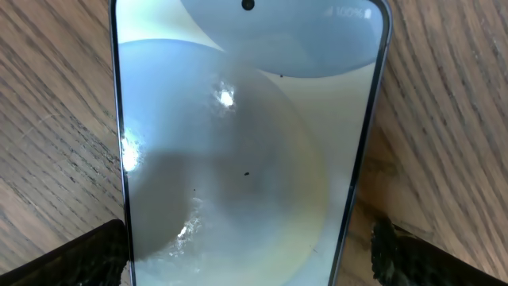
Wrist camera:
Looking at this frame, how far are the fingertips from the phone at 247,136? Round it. 0.04 meters, roughly.
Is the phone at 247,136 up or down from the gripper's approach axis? The gripper should go up.
